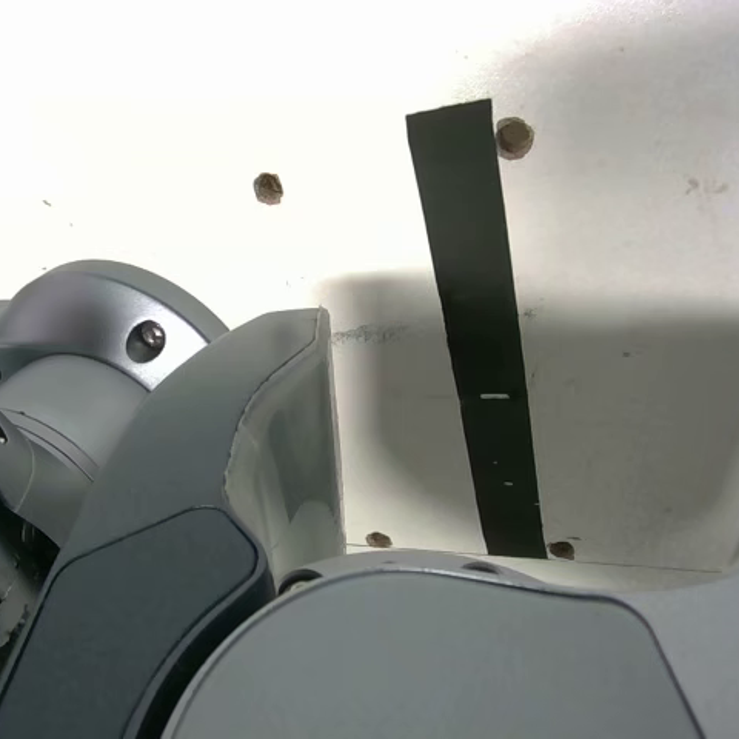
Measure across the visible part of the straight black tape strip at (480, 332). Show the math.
Real size ≈ 2.0 cm
Edge pixels: (447, 337), (518, 328)
Size in the image = √((518 - 447)² + (337 - 328)²) = 72 px
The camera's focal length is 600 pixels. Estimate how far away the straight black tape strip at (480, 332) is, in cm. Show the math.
Distance = focal length · real size / size in the image = 600 · 2.0 / 72 = 16.7 cm
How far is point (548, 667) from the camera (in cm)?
5.1
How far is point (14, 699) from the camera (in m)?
0.06
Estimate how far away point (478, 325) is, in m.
0.17
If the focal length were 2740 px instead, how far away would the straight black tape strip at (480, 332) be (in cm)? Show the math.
Distance = focal length · real size / size in the image = 2740 · 2.0 / 72 = 76.1 cm
